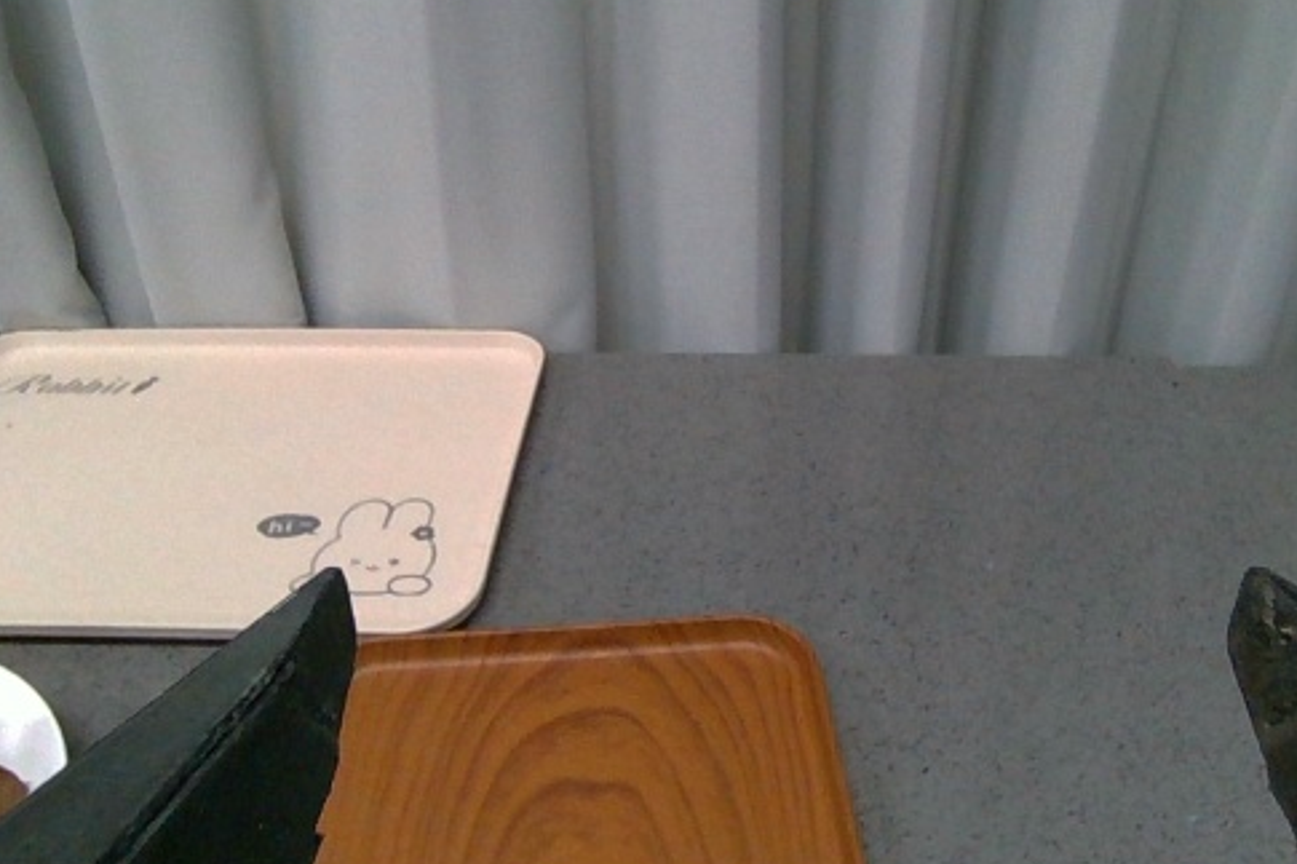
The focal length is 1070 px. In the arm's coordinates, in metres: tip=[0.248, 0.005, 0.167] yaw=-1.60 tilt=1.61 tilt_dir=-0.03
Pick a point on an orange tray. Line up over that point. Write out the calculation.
Orange tray: at (565, 803)
Where the gripper would land: below the image
Error right in the image ≈ -0.062 m
Error up in the image ≈ 0.202 m
Image right, in the arm's axes = (cos(yaw), sin(yaw)) = (cos(-1.60), sin(-1.60)) = (-0.029, -1.000)
Image up, in the arm's axes = (-sin(yaw), cos(yaw)) = (1.000, -0.029)
Move = error right * image right + error up * image up = -0.062 * (-0.029, -1.000) + 0.202 * (1.000, -0.029) = (0.204, 0.056) m
New position = tip + move = (0.248, 0.005) + (0.204, 0.056) = (0.452, 0.061) m
Distance to move = sqrt(0.204^2 + 0.056^2) = 0.212 m
Already lined up (within 0.02 m)? 0.212 >= 0.02, so no
